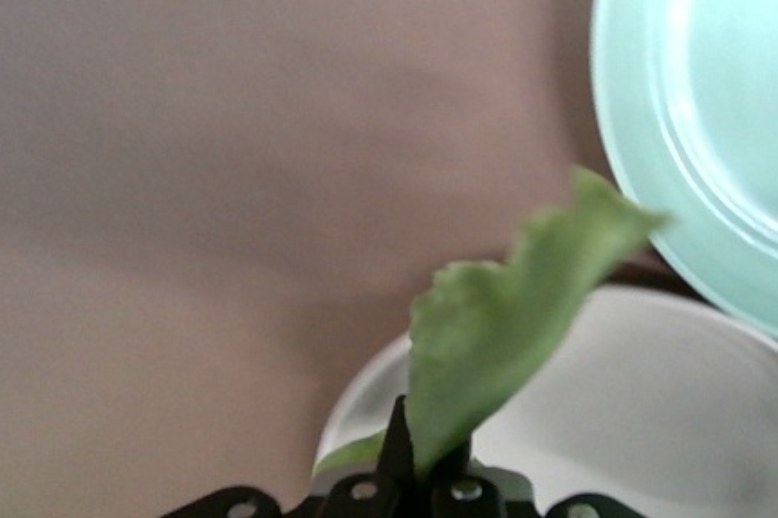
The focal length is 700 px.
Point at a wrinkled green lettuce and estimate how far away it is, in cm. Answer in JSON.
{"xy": [490, 322], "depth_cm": 13.0}
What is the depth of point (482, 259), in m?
0.244
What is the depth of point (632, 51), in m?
0.194
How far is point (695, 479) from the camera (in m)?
0.261
